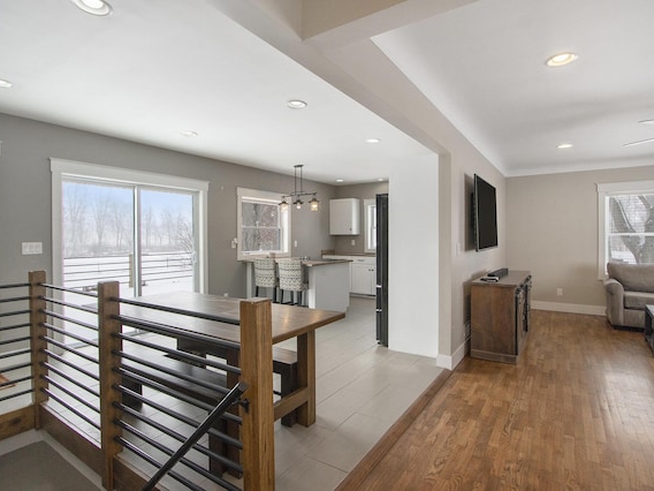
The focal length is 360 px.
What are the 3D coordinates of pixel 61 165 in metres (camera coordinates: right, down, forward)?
(-2.81, -0.85, 3.85)

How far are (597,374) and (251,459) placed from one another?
138 inches

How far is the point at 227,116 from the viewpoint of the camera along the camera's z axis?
3.51 m

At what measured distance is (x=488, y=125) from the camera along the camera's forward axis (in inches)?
149

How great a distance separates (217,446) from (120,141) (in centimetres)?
381

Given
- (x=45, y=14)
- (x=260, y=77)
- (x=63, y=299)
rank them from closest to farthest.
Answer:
(x=45, y=14) < (x=260, y=77) < (x=63, y=299)

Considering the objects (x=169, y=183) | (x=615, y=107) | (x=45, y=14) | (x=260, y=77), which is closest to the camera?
(x=45, y=14)

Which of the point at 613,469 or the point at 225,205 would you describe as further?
the point at 225,205

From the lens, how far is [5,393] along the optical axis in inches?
118

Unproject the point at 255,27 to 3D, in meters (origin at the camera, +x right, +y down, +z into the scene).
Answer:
(-0.30, -0.91, 1.49)

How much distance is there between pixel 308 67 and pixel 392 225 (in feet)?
8.07

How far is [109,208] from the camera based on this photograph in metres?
4.44

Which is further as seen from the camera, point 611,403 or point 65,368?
point 65,368

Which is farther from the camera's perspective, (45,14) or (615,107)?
(615,107)

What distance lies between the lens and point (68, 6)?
1.85 meters

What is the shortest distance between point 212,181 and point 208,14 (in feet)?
12.3

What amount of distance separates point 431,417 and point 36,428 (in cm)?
281

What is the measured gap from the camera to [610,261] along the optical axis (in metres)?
5.60

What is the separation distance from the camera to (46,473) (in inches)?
84.7

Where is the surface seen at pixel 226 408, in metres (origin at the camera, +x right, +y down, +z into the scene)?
(-0.36, 0.58, 1.28)

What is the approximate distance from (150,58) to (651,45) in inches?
125

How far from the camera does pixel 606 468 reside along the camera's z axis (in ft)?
6.49

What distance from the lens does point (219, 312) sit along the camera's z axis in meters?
2.45
